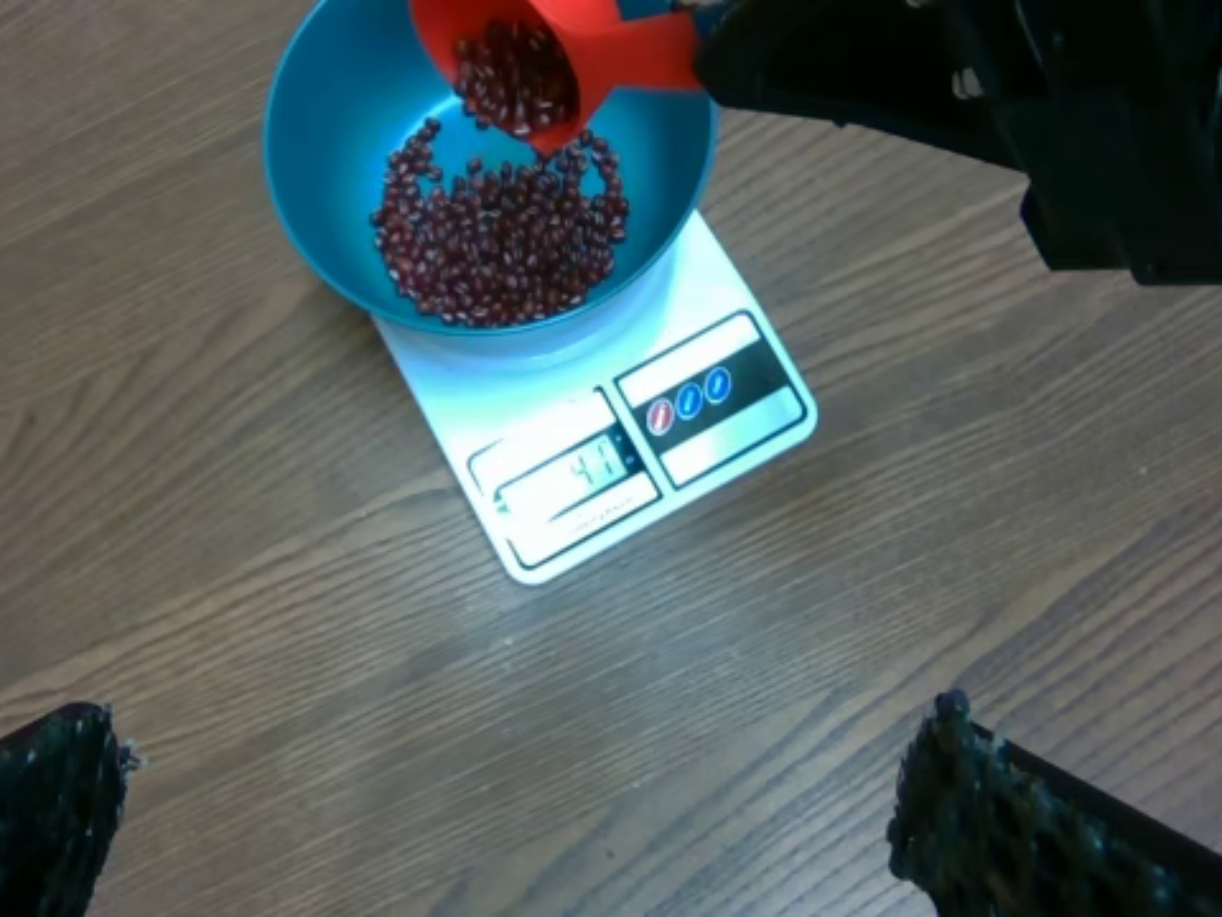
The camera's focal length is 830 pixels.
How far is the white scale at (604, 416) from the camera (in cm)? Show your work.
True size ≈ 15.1 cm
Edge pixels: (449, 458), (753, 298)
Size in pixels = √((753 − 449)² + (458 − 298)²) = 344 px
Depth = focal length × true size / size in pixels = 830 × 15.1 / 344 = 36.4 cm
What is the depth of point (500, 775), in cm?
35.4
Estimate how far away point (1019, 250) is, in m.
0.383
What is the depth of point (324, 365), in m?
0.399
